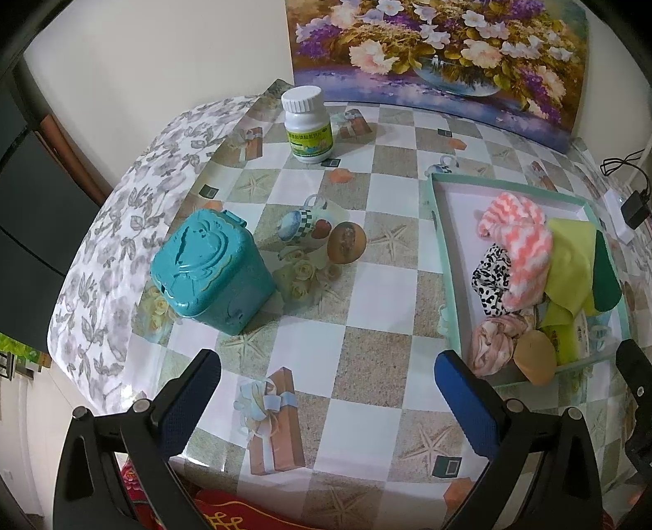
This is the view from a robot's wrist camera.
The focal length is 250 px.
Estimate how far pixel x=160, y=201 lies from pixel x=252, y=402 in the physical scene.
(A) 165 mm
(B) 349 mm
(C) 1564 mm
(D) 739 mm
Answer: (B) 349 mm
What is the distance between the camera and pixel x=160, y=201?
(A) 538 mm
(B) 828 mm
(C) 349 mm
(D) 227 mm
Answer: (C) 349 mm
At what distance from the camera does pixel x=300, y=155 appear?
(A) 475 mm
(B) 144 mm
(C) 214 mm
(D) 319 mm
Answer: (D) 319 mm
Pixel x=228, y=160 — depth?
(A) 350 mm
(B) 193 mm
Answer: (A) 350 mm
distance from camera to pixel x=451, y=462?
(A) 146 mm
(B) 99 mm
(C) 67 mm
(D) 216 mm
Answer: (A) 146 mm
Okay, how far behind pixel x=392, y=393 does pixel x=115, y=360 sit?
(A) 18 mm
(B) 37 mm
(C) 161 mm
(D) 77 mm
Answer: (B) 37 mm
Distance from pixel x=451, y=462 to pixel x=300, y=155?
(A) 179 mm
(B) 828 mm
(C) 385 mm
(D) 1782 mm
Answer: (C) 385 mm
